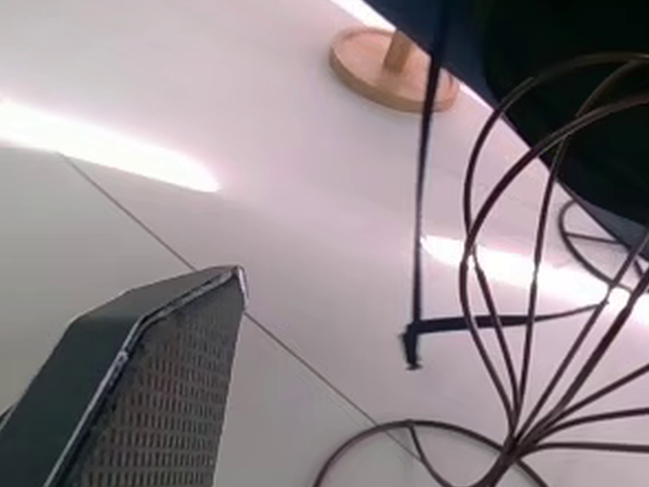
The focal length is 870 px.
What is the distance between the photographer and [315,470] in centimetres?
42.2

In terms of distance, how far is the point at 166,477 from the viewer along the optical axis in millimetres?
79

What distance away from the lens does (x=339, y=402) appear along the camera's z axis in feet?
1.503

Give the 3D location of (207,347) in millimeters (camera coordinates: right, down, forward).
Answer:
(-12, 11, 93)

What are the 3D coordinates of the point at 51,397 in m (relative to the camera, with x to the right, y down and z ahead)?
(-0.021, 0.012, 0.071)

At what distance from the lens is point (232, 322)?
10.1cm

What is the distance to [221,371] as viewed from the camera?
3.87 inches

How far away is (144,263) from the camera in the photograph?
49.7 centimetres

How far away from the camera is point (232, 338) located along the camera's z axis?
0.334 feet

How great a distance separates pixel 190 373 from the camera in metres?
0.087

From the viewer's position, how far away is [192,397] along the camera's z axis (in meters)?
0.088

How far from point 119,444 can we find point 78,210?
0.464m

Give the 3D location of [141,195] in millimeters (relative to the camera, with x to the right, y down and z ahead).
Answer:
(-109, -29, 542)
